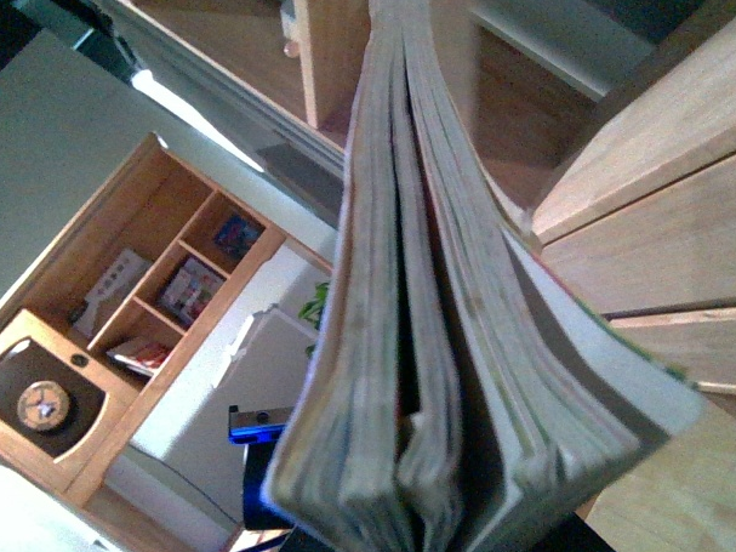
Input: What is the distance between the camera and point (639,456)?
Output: approx. 6.0 cm
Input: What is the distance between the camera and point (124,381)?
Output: approx. 161.0 cm
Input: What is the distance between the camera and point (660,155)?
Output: approx. 35.2 cm
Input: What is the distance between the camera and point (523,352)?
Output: approx. 6.2 cm
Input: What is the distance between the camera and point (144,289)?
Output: approx. 173.4 cm
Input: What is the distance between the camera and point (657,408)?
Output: approx. 6.1 cm
